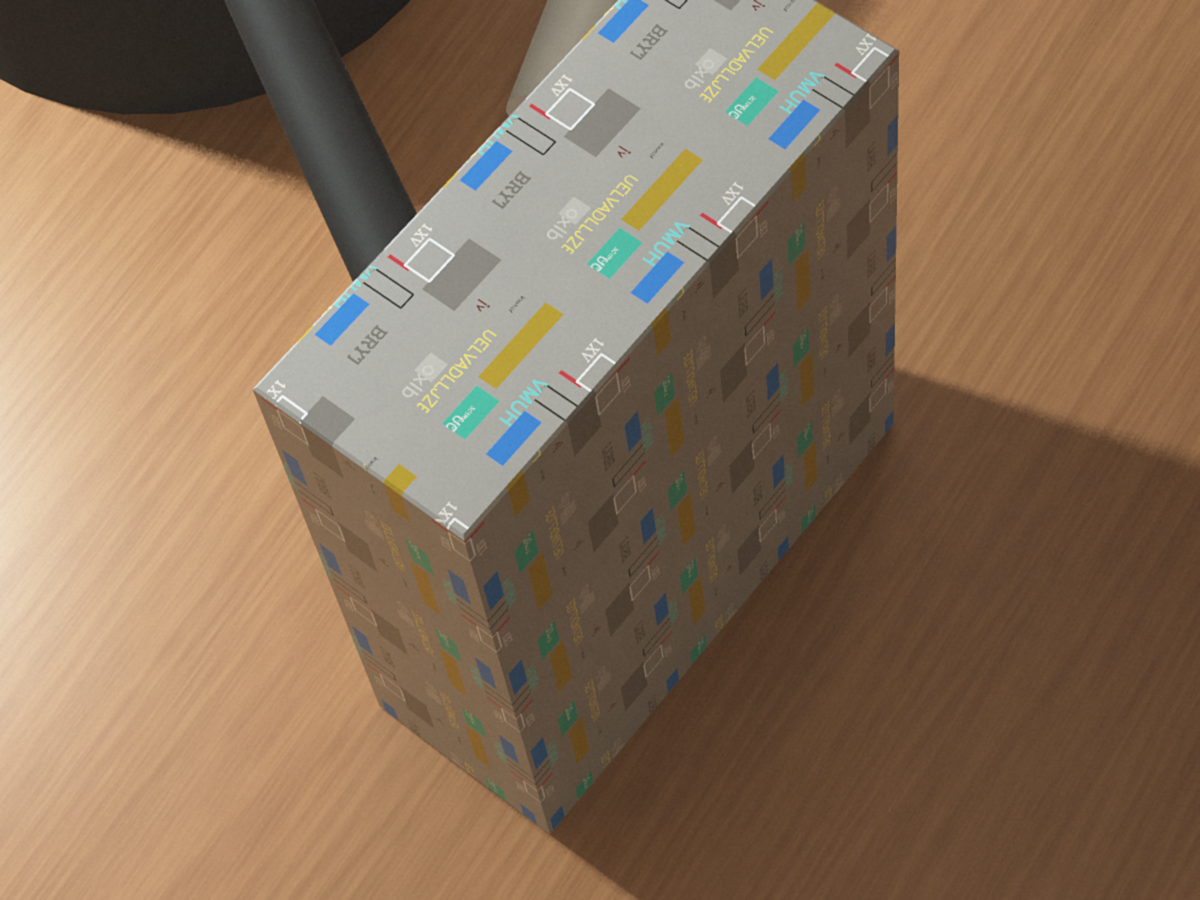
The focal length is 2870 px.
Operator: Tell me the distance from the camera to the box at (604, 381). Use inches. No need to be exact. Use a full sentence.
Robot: Judging by eye, the box at (604, 381) is 25 inches from the camera.
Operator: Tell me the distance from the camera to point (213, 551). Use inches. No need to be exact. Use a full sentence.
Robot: Judging by eye, point (213, 551) is 33 inches from the camera.
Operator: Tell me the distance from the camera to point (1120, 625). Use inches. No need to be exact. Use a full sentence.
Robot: Judging by eye, point (1120, 625) is 31 inches from the camera.
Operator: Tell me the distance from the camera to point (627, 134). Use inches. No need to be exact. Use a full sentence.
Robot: Judging by eye, point (627, 134) is 26 inches from the camera.
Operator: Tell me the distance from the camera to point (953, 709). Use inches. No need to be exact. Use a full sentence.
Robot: Judging by eye, point (953, 709) is 31 inches from the camera.
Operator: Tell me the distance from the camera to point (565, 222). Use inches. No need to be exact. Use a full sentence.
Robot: Judging by eye, point (565, 222) is 26 inches from the camera.
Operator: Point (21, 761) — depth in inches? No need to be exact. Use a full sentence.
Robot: The range from the camera to point (21, 761) is 32 inches.
